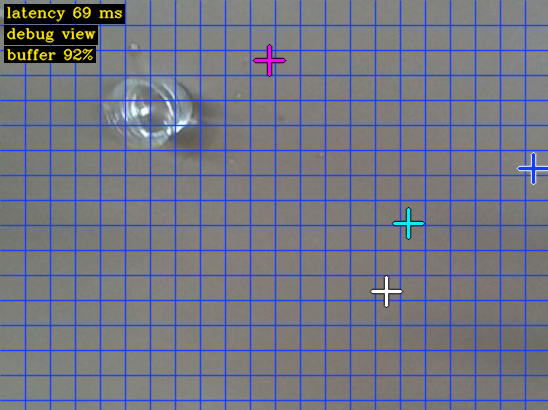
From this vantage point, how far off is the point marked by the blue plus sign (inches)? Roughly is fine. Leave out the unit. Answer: 19
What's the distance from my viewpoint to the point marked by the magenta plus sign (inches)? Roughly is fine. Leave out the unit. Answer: 20
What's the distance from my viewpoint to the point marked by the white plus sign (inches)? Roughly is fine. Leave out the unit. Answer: 21
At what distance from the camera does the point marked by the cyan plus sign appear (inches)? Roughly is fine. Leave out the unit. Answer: 20
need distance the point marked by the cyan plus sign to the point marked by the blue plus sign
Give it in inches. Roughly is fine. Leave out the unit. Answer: 4
